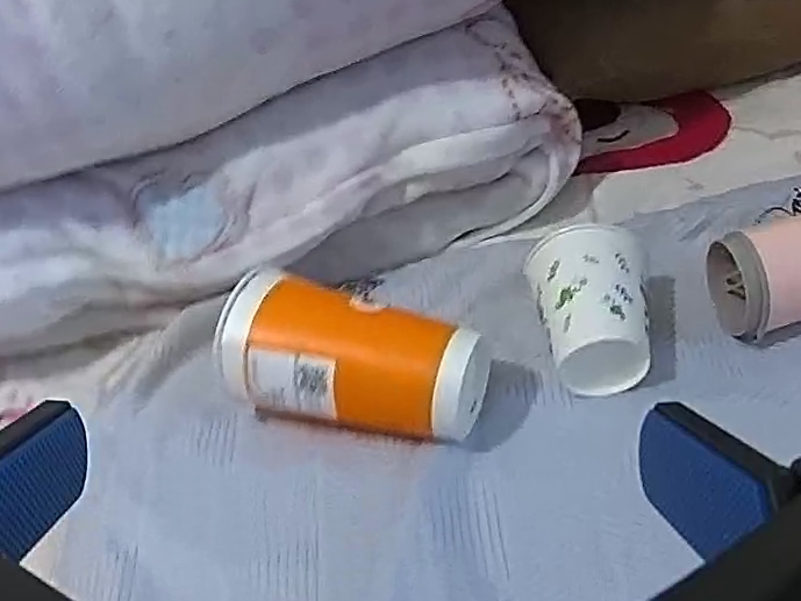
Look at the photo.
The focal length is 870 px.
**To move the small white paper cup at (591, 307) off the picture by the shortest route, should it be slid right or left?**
right

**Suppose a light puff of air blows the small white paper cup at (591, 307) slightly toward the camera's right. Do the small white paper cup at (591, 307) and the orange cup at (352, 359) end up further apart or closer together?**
further apart

